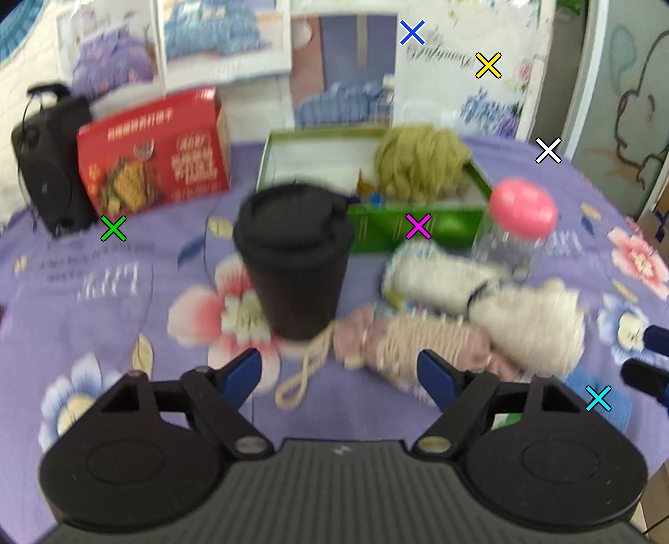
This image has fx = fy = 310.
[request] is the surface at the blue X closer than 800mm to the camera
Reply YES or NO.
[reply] YES
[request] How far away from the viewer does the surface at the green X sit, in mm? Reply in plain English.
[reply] It's roughly 375mm from the lens.
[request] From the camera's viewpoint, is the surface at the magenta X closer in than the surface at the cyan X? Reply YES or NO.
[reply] NO
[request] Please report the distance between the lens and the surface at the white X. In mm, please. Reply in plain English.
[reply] About 620mm.
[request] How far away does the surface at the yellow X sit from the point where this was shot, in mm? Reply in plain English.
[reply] Looks like 442mm.
